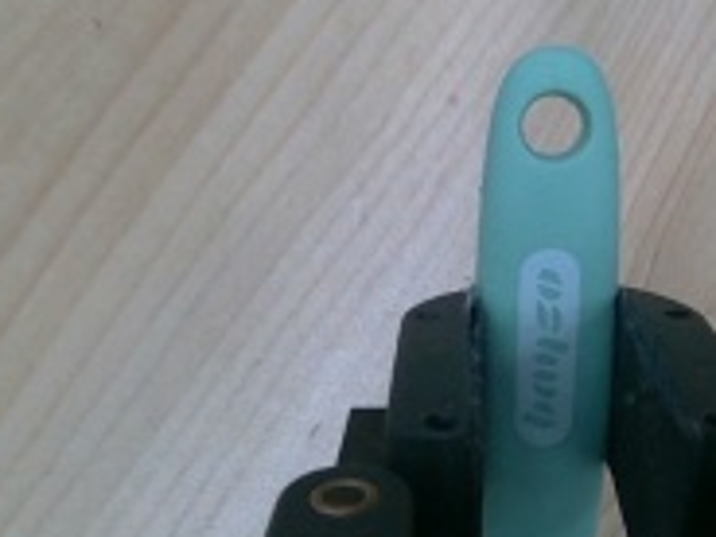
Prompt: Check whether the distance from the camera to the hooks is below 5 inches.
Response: I can't see the hooks here.

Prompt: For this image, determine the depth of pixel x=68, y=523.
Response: Close to 7.4 inches.

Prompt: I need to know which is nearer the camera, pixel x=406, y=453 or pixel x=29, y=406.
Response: Pixel x=406, y=453 is closer to the camera.

